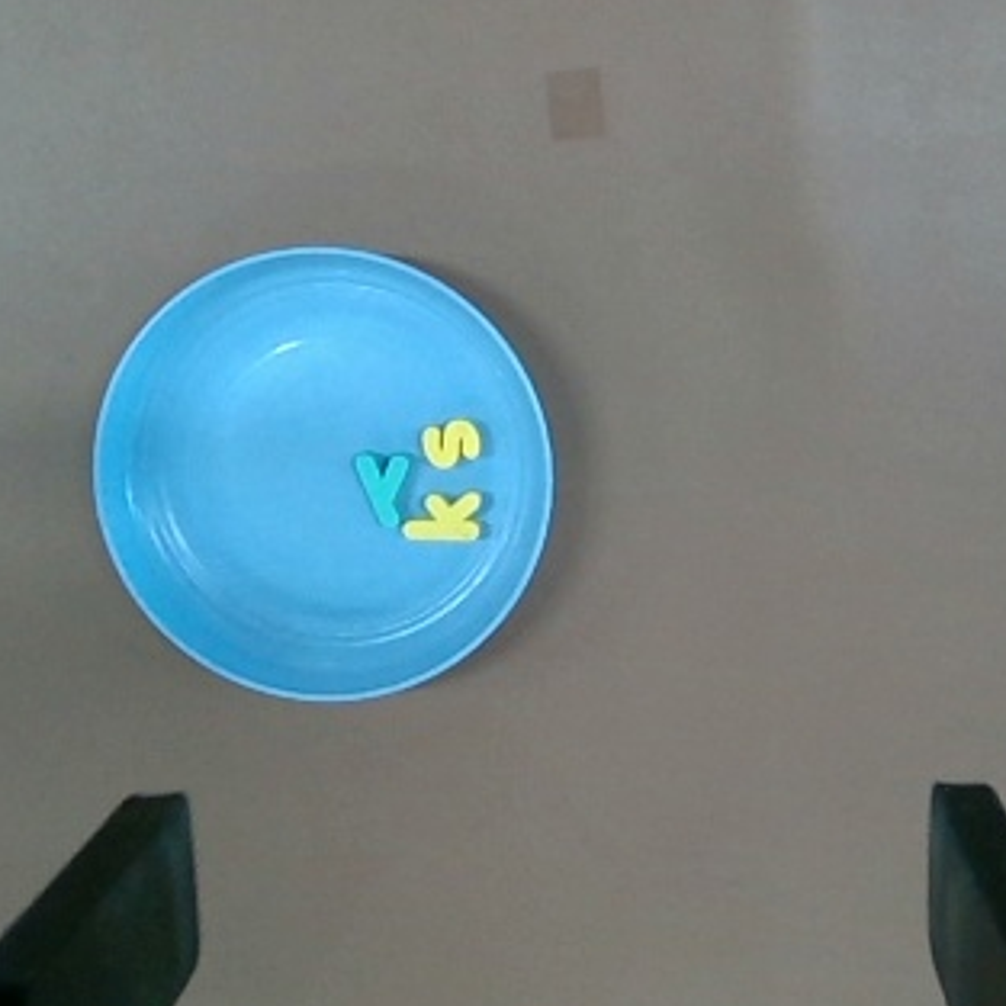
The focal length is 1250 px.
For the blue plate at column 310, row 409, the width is 19.7 cm.
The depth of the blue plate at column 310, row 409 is 55.4 cm.
